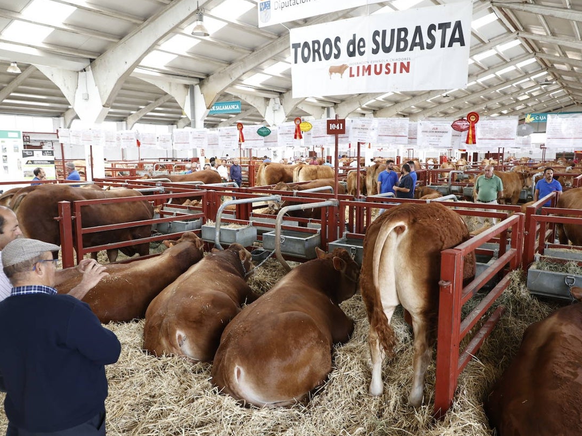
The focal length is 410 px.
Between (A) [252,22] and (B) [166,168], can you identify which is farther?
(B) [166,168]

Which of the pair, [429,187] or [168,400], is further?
[429,187]

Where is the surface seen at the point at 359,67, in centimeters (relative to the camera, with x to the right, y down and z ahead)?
(74, -161, 441)

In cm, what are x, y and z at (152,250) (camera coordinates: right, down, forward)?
(-244, 58, 739)

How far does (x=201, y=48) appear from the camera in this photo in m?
16.1

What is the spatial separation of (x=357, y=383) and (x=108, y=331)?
1.87 meters

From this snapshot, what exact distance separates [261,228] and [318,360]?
318 cm

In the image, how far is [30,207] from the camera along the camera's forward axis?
5575mm

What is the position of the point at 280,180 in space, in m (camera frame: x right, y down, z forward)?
(-0.33, -1.19, 13.30)

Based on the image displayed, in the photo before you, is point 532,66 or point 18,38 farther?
point 532,66

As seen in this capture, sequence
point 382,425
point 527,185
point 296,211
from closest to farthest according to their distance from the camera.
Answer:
point 382,425 < point 296,211 < point 527,185

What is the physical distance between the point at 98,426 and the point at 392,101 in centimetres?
3154

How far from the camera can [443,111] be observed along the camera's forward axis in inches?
1537

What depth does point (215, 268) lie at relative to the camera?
4.46 meters

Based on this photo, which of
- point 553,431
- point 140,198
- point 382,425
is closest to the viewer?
point 553,431

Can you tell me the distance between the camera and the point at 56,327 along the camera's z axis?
185 cm

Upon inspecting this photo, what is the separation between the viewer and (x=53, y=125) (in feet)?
101

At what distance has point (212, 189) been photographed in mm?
7488

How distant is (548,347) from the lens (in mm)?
2658

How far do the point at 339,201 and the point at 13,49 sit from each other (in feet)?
44.0

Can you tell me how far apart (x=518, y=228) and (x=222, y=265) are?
9.97ft

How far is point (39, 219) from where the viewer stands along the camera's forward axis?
5.62m

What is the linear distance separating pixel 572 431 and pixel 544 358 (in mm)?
588
